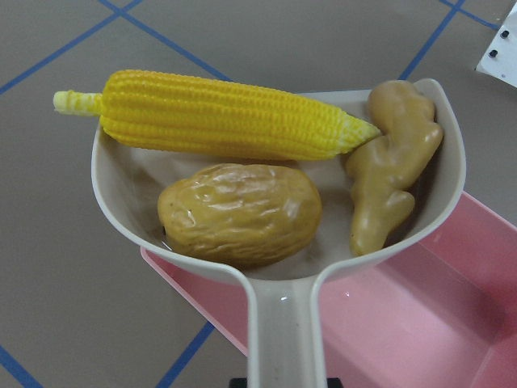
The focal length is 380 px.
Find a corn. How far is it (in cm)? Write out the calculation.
Location: (148, 109)
Opposite edges: (54, 99), (375, 136)
Size in pixels = sqrt((375 - 54)^2 + (136 - 99)^2) = 323 px
Real size: about 18.4 cm
Distance from the camera = focal length * real size / size in pixels = 380 * 18.4 / 323 = 21.6 cm
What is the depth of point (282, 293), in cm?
15.9
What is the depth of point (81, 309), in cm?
36.9
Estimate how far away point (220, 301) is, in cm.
38.1
